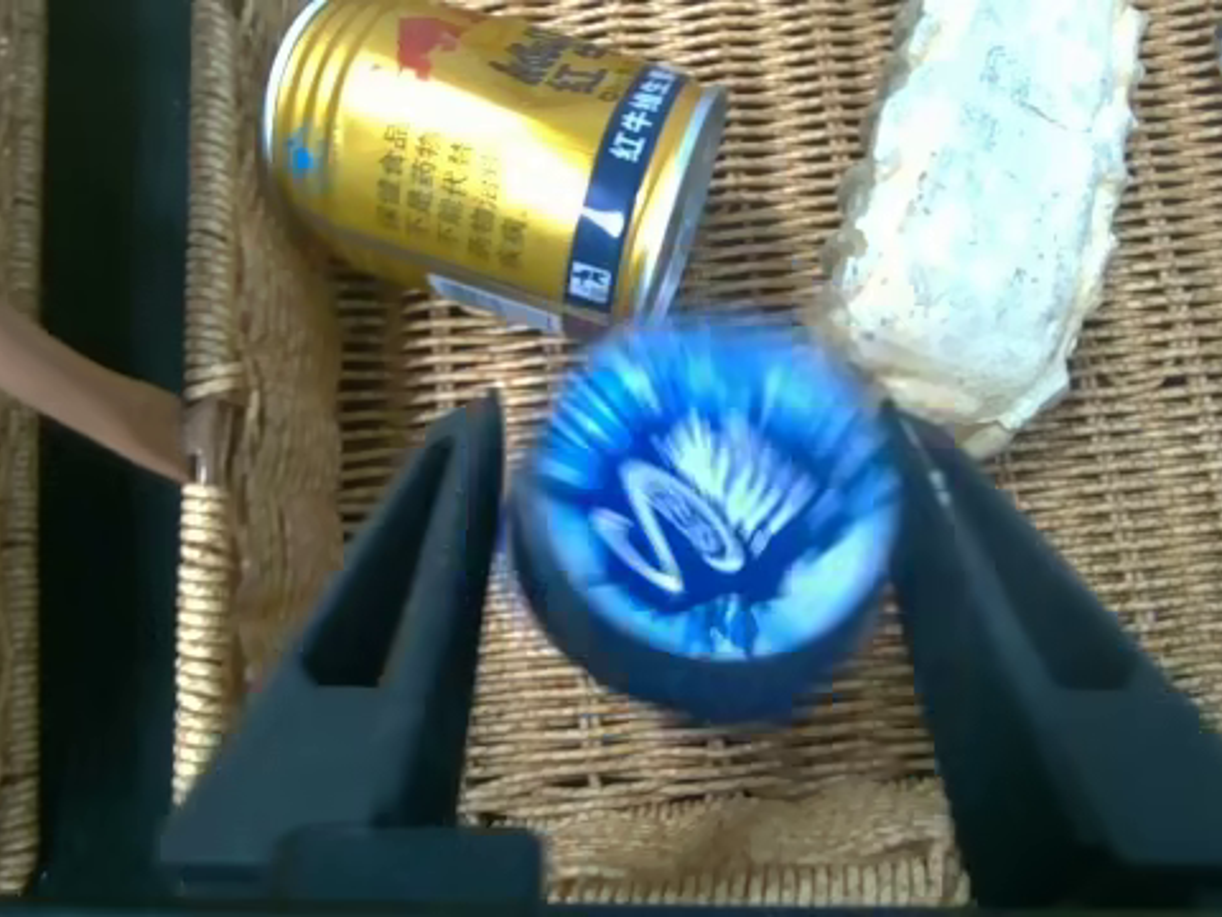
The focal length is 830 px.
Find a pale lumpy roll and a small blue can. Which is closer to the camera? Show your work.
Pale lumpy roll: pixel (971, 245), depth ≈ 18.0 cm
Small blue can: pixel (706, 492), depth ≈ 11.8 cm
Comparison: 11.8 < 18.0
Closer to the camera: small blue can
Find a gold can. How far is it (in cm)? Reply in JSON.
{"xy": [490, 154], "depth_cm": 16.9}
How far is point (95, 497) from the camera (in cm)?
22.7
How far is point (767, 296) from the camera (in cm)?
22.9
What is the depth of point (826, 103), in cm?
24.0
